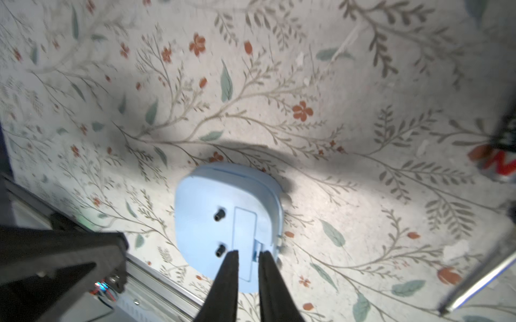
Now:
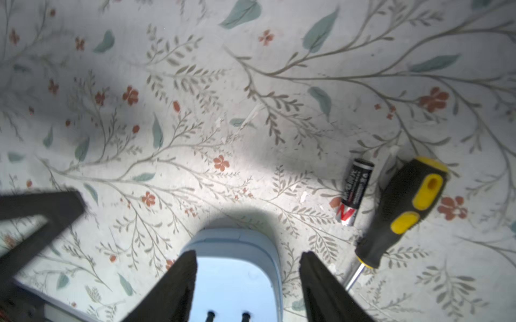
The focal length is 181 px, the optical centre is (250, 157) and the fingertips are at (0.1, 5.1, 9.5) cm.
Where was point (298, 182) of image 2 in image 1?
[416, 128]
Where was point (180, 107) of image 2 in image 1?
[252, 47]
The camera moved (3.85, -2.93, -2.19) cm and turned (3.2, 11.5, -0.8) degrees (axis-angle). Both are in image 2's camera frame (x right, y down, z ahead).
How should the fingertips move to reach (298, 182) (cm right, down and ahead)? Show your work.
Match in image 1: (416, 128)
Lens distortion: small
Corrected for the turn = (416, 128) rotated by (-3.2, -11.5, 0.8) degrees = (358, 143)
Disparity in x = 358 − 298 = 60 px
Pixels from centre = 358 − 250 = 108 px
Depth = (focal length × move right − pixels from centre × move ahead) / disparity = (181 × 3.85 − 108 × (-2.19)) / 60 = (696.85 − (-236.52)) / 60 = 933.37 / 60 = 15.6 cm
Right of the camera ≈ 4.2 cm
Down from the camera ≈ 2.0 cm
From the fingertips = (right, down, depth) − fingertips = (4.2, 2.0, 15.6) − (0.1, 5.1, 9.5) = (4.1, -3.1, 6.1) cm
Between the fingers? no
